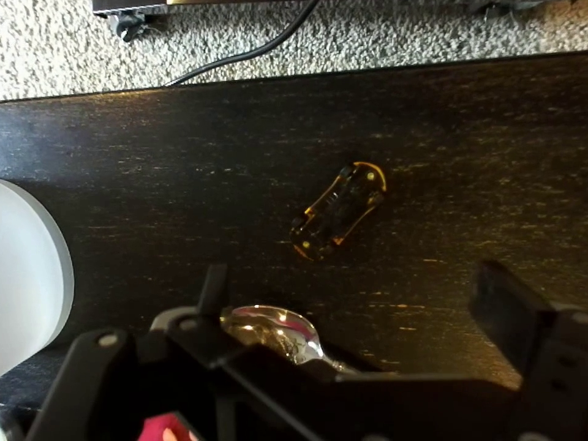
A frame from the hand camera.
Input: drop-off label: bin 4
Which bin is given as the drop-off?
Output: bin 4
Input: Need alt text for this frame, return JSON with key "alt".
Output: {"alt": "Robot gripper over a dark wooden table with a small toy car, a shiny spoon and a white round object"}
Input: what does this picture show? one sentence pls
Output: A wrist camera view of a dark wooden tabletop with a small overturned toy car, a shiny metal spoon and a white round object, with black gripper parts in the foreground.
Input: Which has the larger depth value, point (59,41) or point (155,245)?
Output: Point (59,41)
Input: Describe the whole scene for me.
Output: A dark wooden surface holds a small toy car lying upside down, a shiny spoon and a white round object at the left edge. Black gripper parts cover much of the bottom, with a bit of something red showing near them. Light carpet and a black cable are visible along the top.
